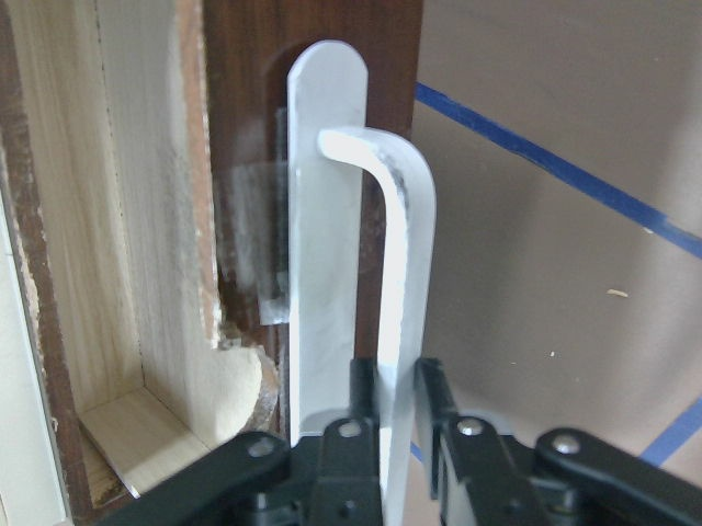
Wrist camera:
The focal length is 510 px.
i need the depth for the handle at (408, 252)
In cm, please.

I'd estimate 12.9cm.

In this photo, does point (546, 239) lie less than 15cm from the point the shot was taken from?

no

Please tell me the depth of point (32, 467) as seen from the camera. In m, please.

Around 0.268m.

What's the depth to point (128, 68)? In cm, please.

The depth is 25.8cm.

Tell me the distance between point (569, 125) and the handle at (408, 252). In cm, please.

Just about 16.8cm.

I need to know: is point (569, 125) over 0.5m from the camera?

no

